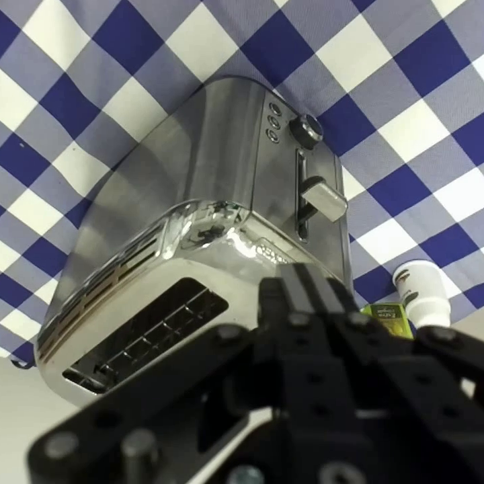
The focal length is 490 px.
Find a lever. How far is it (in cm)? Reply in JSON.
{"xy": [325, 200], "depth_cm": 31.3}
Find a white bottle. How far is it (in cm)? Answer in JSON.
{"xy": [422, 291], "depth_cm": 46.9}
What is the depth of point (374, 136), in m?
0.413
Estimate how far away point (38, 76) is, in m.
0.406
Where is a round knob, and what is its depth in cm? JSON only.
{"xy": [306, 130], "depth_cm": 35.7}
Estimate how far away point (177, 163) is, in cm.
32.1
